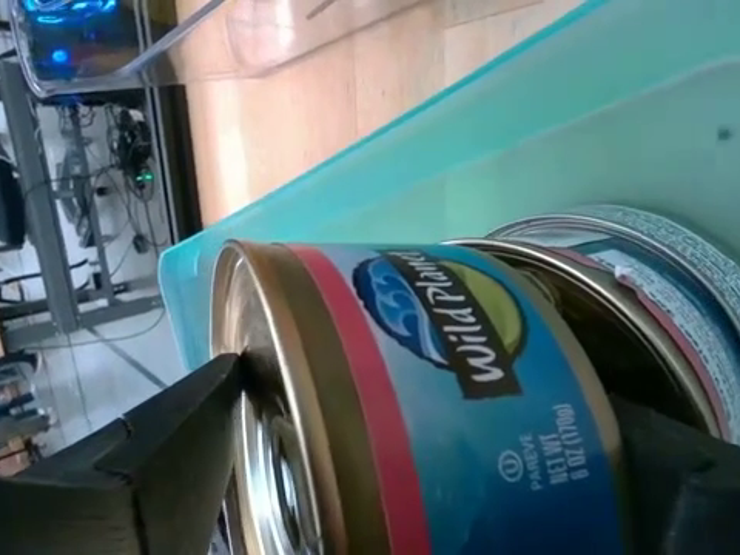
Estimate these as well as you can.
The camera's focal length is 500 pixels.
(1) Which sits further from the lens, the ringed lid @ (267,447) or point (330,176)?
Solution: point (330,176)
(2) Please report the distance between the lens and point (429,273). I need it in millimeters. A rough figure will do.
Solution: 83 mm
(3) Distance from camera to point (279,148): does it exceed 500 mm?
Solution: nope
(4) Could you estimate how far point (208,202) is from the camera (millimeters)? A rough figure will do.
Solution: 312 mm
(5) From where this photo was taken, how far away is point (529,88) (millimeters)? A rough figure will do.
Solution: 165 mm
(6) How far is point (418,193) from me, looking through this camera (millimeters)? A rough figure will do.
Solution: 204 mm
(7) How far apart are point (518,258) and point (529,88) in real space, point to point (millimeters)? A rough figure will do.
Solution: 81 mm
